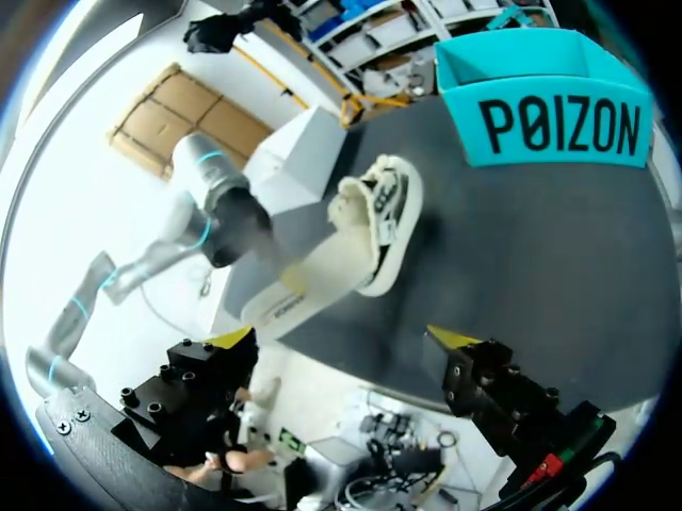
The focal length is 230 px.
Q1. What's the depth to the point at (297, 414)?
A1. Somewhere near 118.0 cm.

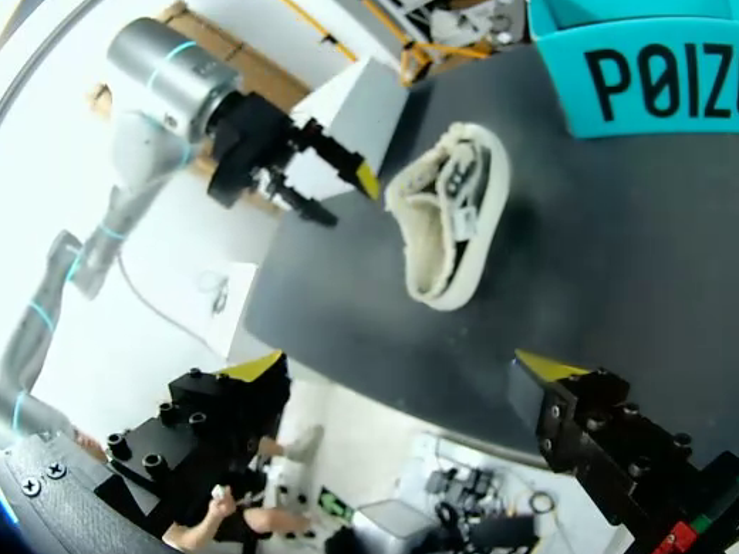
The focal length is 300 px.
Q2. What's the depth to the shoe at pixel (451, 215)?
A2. Somewhere near 29.7 cm.

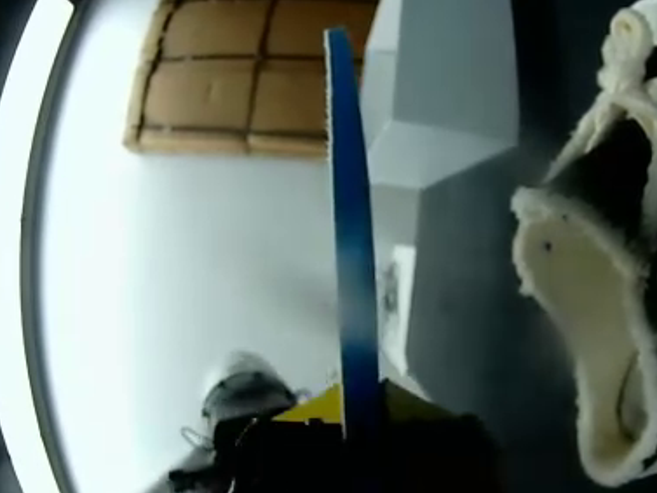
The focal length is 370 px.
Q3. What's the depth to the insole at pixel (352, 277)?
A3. Somewhere near 8.1 cm.

